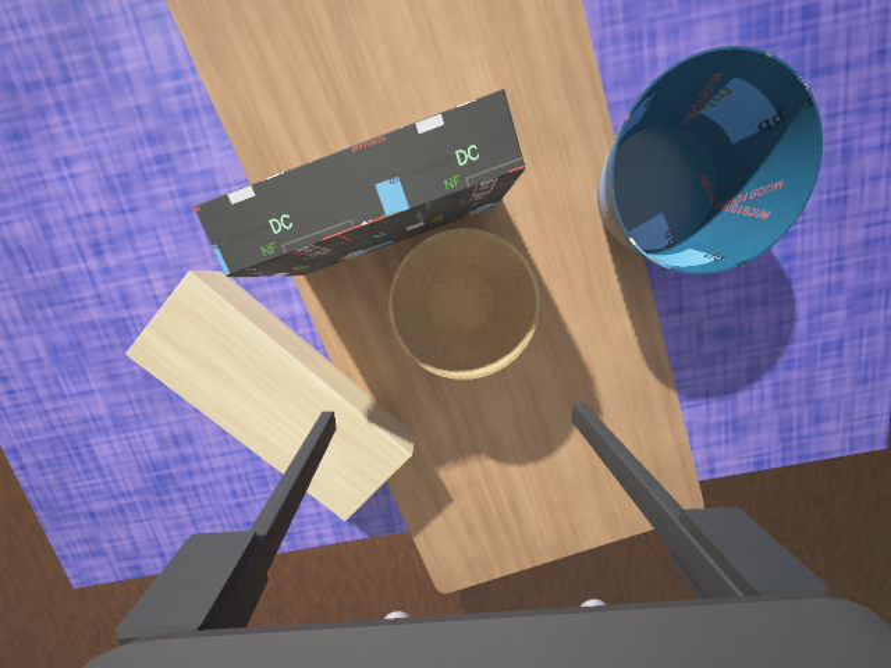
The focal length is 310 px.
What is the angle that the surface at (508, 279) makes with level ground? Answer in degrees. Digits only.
62
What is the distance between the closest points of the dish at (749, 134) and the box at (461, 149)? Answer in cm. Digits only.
5.5
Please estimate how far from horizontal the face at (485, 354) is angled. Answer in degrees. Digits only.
67
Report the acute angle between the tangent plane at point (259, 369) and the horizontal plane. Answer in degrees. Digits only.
0
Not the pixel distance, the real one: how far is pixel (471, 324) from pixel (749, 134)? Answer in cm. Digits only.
20.8
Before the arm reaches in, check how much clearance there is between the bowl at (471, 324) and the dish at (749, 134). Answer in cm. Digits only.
5.3
